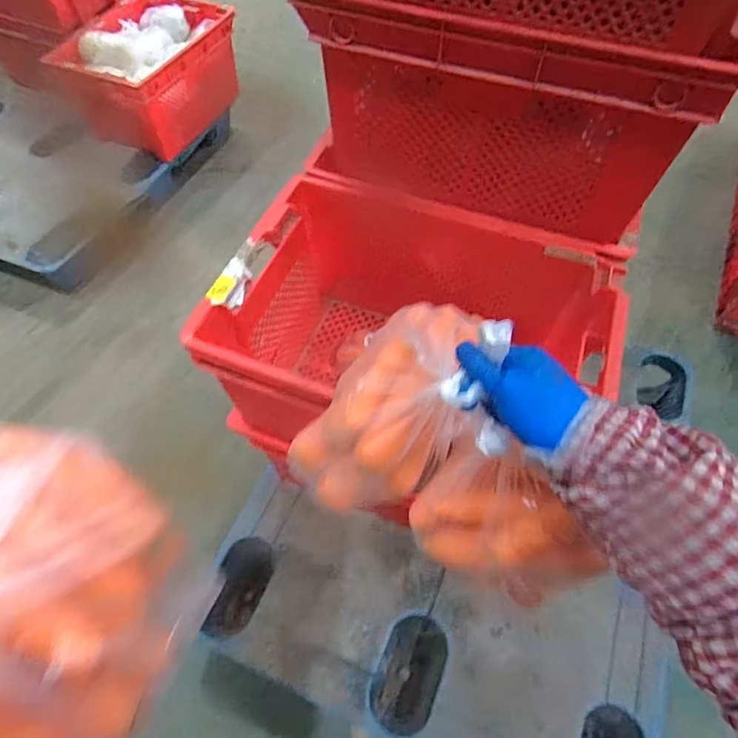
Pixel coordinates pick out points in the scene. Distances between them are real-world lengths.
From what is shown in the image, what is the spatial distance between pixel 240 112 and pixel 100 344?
1143mm

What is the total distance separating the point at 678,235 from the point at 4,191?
2.256 m

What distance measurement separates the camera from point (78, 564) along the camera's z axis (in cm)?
28.3

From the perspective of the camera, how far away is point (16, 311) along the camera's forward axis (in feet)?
5.427

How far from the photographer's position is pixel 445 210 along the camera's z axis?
0.842 meters

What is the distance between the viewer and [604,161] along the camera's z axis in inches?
26.82

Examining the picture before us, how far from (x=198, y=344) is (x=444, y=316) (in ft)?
1.342

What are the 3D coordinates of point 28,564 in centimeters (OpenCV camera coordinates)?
(-18.8, 10.8, 27.1)

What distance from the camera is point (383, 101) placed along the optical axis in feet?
2.411

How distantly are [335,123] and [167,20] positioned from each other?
1255mm

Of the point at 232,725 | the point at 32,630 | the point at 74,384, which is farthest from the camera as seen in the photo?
the point at 74,384

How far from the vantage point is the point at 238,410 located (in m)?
0.916

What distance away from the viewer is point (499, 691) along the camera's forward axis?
0.946 metres

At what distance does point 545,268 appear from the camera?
2.743ft

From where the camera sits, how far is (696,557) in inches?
9.69

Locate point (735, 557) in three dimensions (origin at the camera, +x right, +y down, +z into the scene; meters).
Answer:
(0.180, 0.093, 0.241)

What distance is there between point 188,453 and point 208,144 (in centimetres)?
120.0

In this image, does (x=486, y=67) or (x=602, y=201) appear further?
(x=602, y=201)

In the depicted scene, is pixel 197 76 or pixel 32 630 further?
pixel 197 76

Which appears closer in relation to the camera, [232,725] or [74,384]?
[232,725]

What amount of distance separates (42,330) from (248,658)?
1.263 m

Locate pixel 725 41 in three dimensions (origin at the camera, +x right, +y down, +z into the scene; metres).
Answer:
(0.386, -0.355, 0.532)

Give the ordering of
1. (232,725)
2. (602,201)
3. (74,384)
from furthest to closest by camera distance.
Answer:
1. (74,384)
2. (232,725)
3. (602,201)
